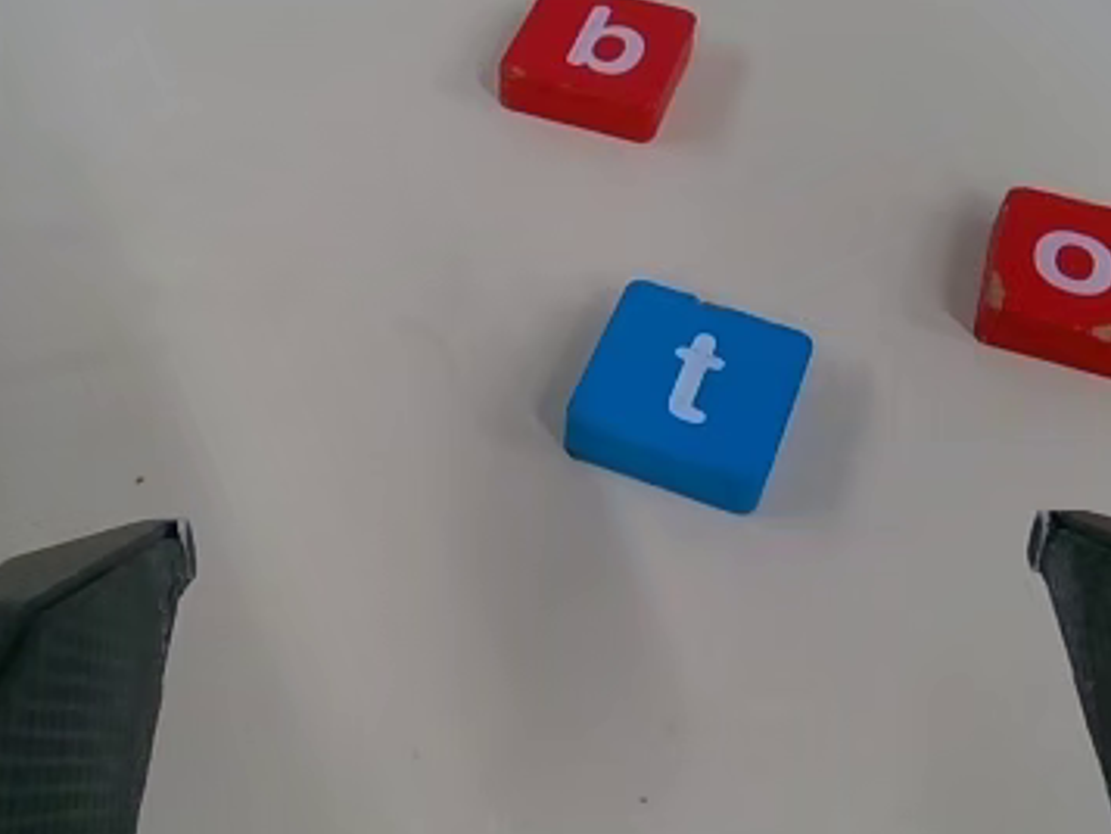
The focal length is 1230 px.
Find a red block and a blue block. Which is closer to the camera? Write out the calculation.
Red block: pixel (592, 57), depth ≈ 22.4 cm
Blue block: pixel (689, 384), depth ≈ 18.3 cm
Compare the depths: 18.3 < 22.4
Answer: blue block
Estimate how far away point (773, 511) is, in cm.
18.8
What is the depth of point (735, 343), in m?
0.19
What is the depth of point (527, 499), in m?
0.19
